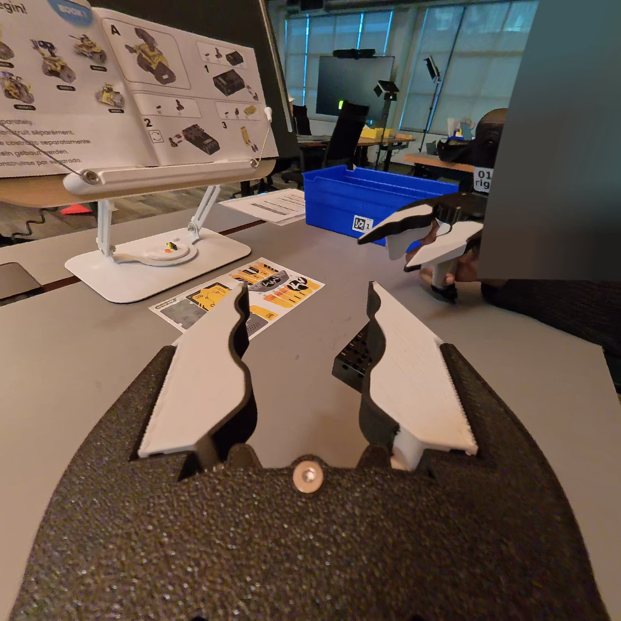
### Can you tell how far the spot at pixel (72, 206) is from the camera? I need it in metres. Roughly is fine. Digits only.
2.28

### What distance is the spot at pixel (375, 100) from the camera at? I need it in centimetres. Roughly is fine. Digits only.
487

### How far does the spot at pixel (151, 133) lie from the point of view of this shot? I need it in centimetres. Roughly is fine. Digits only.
27

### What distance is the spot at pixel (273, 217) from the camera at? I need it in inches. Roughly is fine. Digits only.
24

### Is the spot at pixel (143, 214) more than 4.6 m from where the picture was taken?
no

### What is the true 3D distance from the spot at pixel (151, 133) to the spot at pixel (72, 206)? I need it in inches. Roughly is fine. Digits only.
113

